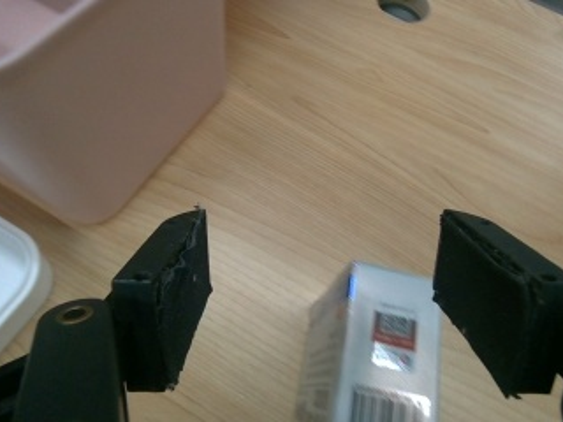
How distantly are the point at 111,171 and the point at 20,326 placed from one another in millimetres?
95

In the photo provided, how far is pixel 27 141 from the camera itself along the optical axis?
154 millimetres

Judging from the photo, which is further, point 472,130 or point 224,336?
point 472,130

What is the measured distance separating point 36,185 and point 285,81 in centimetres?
18.4

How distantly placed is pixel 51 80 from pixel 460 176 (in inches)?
9.78

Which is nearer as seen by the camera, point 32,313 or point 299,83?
point 32,313

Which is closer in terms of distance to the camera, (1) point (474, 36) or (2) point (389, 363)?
(2) point (389, 363)

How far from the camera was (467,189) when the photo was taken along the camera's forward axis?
10.44 inches

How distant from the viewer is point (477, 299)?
81 mm

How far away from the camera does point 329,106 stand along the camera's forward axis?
0.941ft

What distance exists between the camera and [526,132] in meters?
0.291

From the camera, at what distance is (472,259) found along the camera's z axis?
3.26 inches

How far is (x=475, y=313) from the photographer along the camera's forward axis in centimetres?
8.2

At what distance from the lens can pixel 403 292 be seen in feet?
0.464

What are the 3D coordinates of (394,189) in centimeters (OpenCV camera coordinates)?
(7.8, -1.5, 26.1)

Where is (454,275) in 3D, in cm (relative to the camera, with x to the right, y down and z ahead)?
(4.2, 1.5, 9.0)

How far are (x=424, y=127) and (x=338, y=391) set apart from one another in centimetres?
22.0
